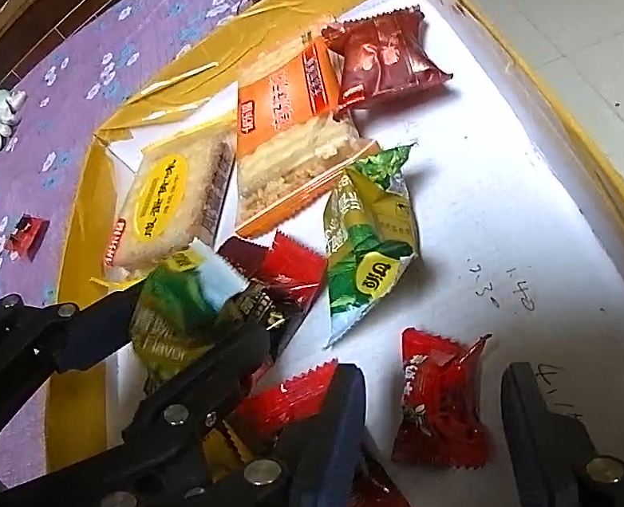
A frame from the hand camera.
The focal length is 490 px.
Subtracting the depth of the point at <578, 197> from that of the point at <80, 138> gives 30.1 cm.
As the crow flies, the point at <366, 37> to the point at <602, 173> is 12.7 cm.
The point at <364, 359> and the point at <578, 197> sit about 8.9 cm from each other.
Looking through the camera, the point at <88, 419> is about 21.0 cm away.
